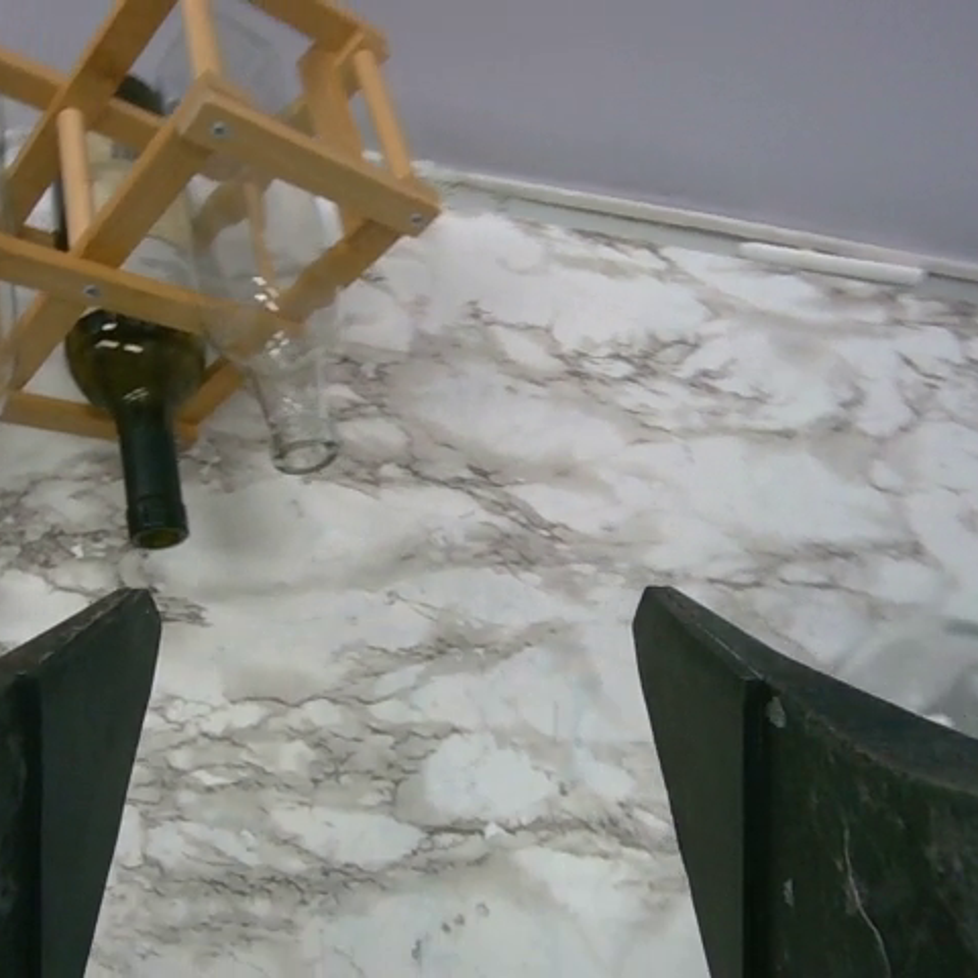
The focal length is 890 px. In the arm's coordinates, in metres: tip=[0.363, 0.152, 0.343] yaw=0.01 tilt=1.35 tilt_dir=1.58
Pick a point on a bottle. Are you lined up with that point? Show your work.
Bottle: pixel (135, 361)
Where the gripper would land, going straight down: (435, 834)
Gap right in the image ≈ -0.150 m
Gap up in the image ≈ 0.219 m
Image right, in the arm's axes = (cos(yaw), sin(yaw)) = (cos(0.01), sin(0.01)) = (1.000, 0.010)
Image up, in the arm's axes = (-sin(yaw), cos(yaw)) = (-0.010, 1.000)
Move = gap right × image right + gap up × image up = -0.150 × (1.000, 0.010) + 0.219 × (-0.010, 1.000) = (-0.152, 0.217) m
Goal = tip + move = (0.363, 0.152) + (-0.152, 0.217) = (0.211, 0.369) m
Length of the move = √((-0.152)² + 0.217²) = 0.265 m
Lined up (within 0.02 m)? 0.265 ≥ 0.02, so no
